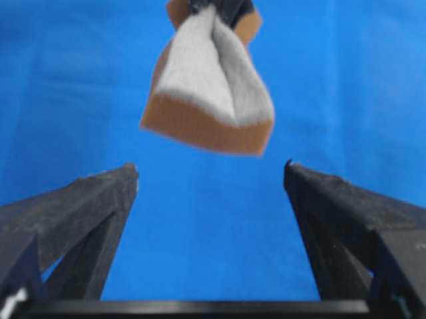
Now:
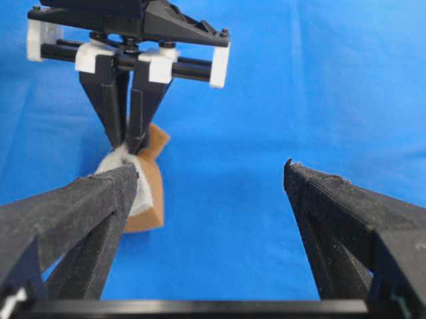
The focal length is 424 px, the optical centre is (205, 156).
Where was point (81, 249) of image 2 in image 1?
on the gripper
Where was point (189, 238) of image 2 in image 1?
[208, 229]
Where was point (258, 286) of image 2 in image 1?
[280, 283]
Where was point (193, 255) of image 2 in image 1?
[212, 247]
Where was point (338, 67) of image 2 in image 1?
[375, 39]
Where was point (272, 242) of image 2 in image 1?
[296, 237]
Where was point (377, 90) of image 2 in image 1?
[417, 67]
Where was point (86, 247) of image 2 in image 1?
on the gripper
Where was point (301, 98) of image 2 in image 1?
[333, 75]
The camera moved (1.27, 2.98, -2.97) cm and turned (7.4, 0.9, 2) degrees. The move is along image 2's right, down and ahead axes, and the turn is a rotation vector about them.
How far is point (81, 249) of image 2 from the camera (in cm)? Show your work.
Match in image 1: it moves with the camera, so can't triangulate
Depth by eye ~ 13.5 cm
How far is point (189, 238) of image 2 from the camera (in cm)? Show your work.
Match in image 1: (208, 229)
Lens distortion: small
Corrected for the turn = (208, 229) rotated by (-7.4, -0.9, -2) degrees = (205, 287)
Shift in y = 287 - 238 = 49 px
Pixels from centre = 287 - 156 = 131 px
Depth = (focal length * move down - pixels from centre * move ahead) / shift = (424 * 2.98 - 131 * (-2.97)) / 49 = (1263.52 - (-389.07)) / 49 = 1652.59 / 49 = 33.7 cm
